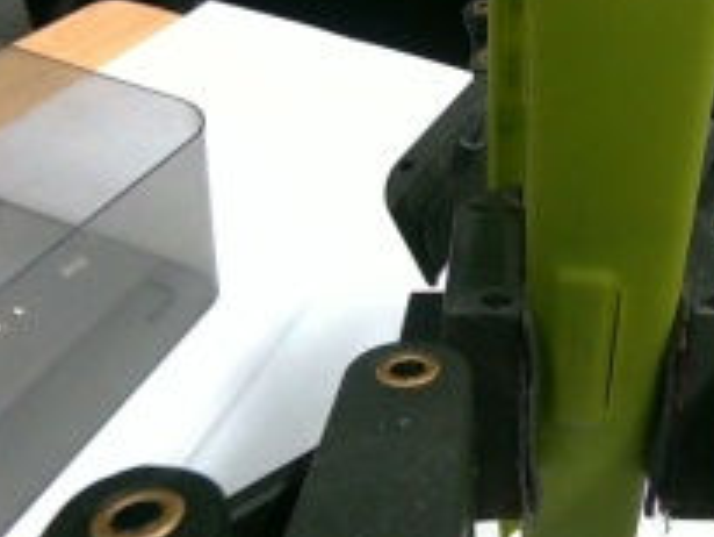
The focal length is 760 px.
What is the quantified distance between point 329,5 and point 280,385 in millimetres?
901

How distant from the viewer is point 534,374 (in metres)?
0.077

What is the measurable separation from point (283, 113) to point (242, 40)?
106 millimetres

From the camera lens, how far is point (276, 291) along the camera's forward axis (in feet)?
1.297

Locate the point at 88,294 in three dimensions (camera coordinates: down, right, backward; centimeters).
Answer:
(0.9, -9.4, -29.5)

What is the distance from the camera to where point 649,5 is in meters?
0.054

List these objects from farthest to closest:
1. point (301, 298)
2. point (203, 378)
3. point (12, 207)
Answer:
point (12, 207)
point (301, 298)
point (203, 378)

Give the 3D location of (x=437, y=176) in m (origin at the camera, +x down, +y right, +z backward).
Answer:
(-0.019, 0.016, -0.151)

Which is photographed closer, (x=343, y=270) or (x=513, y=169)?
(x=513, y=169)

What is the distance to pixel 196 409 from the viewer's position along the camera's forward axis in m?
0.342

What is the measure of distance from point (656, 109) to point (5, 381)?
0.257 metres

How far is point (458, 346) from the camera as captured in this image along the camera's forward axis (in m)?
0.077

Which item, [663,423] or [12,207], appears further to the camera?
[12,207]

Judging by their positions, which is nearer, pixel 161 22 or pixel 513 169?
pixel 513 169

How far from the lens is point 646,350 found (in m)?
0.074

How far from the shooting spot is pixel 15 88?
38.0cm

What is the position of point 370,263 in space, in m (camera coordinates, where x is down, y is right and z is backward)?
(-0.003, 0.009, -0.411)

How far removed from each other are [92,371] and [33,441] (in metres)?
0.031

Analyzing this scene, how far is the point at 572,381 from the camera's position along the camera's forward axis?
0.257ft

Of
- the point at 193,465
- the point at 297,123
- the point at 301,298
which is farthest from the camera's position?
the point at 297,123

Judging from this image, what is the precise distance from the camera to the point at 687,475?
77 mm

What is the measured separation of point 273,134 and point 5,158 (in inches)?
5.88

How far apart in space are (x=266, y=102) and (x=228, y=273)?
0.550 feet
